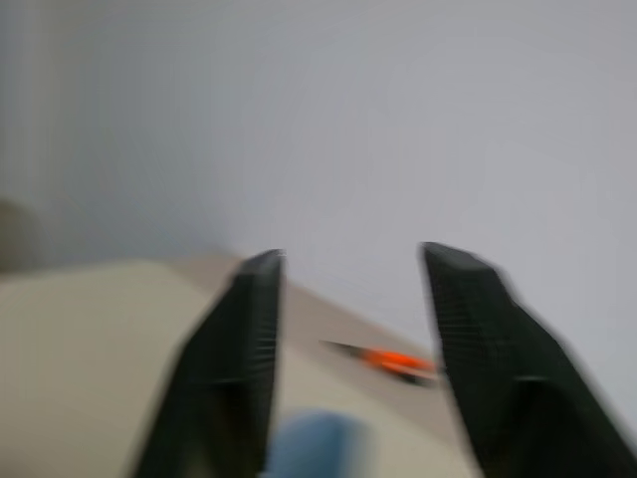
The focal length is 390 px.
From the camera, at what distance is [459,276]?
74 mm

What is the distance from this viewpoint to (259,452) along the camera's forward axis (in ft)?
0.23

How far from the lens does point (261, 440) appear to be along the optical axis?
0.230 ft

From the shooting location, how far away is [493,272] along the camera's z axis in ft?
0.24
